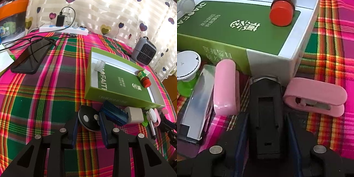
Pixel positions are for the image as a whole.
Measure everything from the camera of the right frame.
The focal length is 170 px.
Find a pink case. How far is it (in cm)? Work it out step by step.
Pixel: (226, 91)
Edge pixels: (213, 88), (239, 87)
Size in the image = sqrt((239 - 213)^2 + (88 - 87)^2) = 26 px
Actual size ≈ 2.0 cm
Distance from the camera = focal length * actual size / size in the image = 170 * 2.0 / 26 = 13.1 cm
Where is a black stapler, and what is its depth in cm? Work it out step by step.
Pixel: (267, 110)
Edge pixels: (249, 119), (283, 117)
Size in the image = sqrt((283 - 249)^2 + (119 - 117)^2) = 34 px
Actual size ≈ 2.4 cm
Distance from the camera = focal length * actual size / size in the image = 170 * 2.4 / 34 = 12.0 cm
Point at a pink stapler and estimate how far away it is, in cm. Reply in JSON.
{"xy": [316, 101], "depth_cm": 11.5}
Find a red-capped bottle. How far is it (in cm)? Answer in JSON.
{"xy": [282, 8], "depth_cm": 18.4}
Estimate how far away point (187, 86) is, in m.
0.15
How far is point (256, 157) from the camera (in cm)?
10.0
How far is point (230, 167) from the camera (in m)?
0.07
